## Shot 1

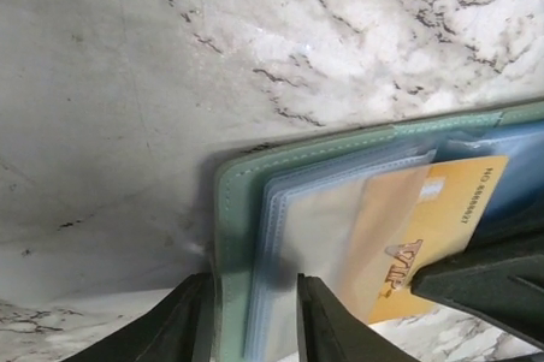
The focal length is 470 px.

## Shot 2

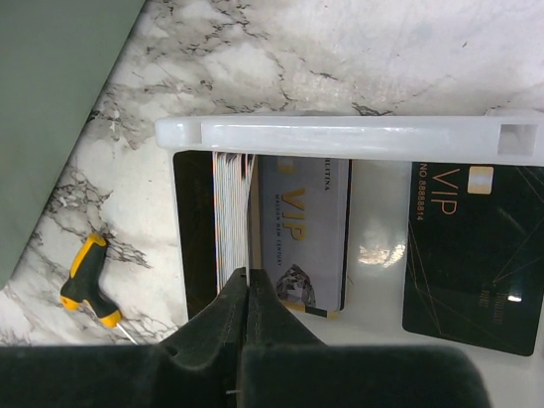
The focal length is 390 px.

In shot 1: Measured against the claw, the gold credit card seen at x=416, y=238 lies right.
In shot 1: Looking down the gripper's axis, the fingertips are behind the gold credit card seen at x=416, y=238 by 2.4 cm.
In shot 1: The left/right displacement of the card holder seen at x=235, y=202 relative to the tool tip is 0.5 cm left.
